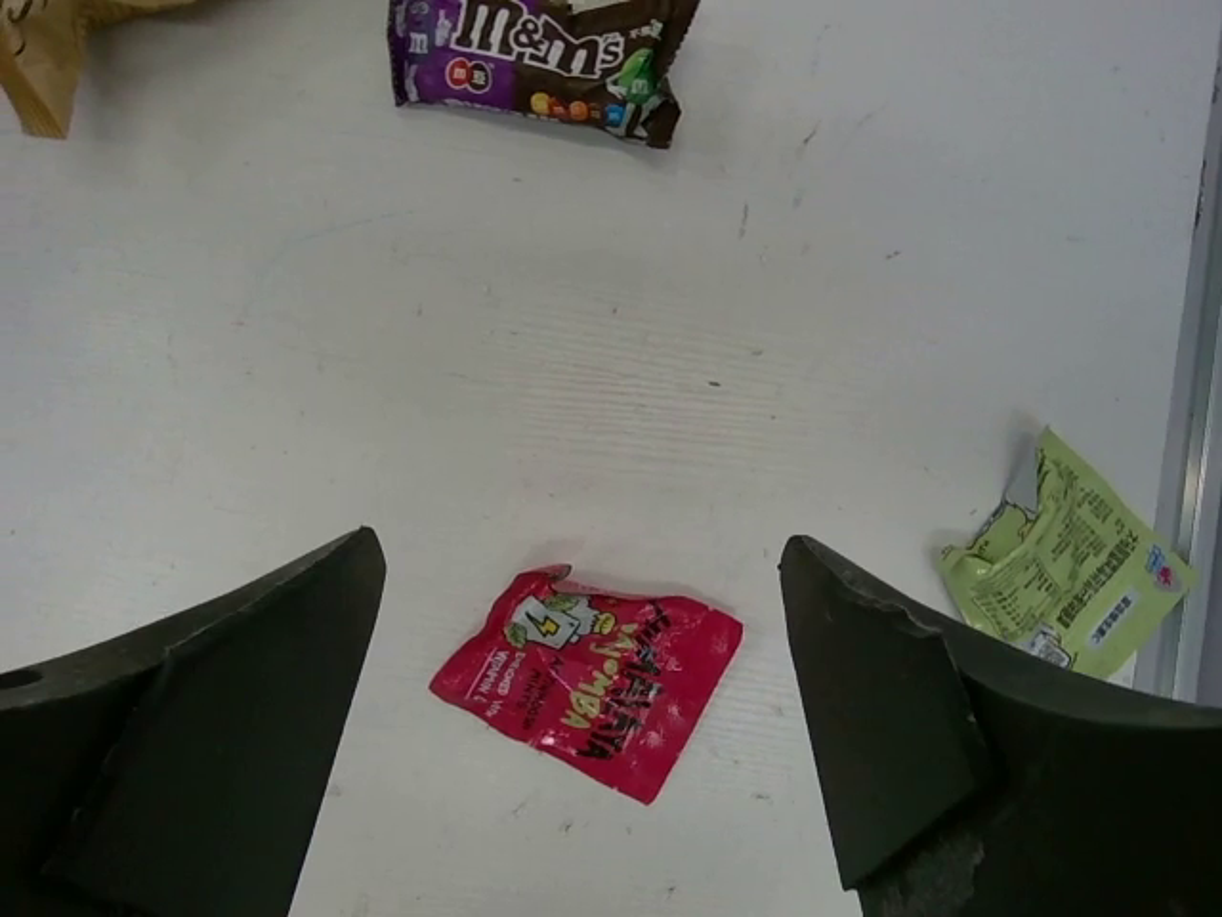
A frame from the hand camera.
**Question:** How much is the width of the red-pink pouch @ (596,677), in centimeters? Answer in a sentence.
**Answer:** The width across the red-pink pouch @ (596,677) works out to 9.5 centimeters.

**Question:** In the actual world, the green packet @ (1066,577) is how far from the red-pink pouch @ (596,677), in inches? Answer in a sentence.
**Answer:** The distance from the green packet @ (1066,577) to the red-pink pouch @ (596,677) is 7.7 inches.

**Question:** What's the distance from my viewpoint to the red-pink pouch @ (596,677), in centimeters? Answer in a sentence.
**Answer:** Seen from the camera, the red-pink pouch @ (596,677) lies at a depth of 30.5 centimeters.

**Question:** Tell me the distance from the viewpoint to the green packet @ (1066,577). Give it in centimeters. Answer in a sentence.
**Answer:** Looking through the camera, the green packet @ (1066,577) is about 30.0 centimeters away.

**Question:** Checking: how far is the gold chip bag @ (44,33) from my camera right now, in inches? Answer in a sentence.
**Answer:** The distance between the lens and the gold chip bag @ (44,33) is 10.7 inches.

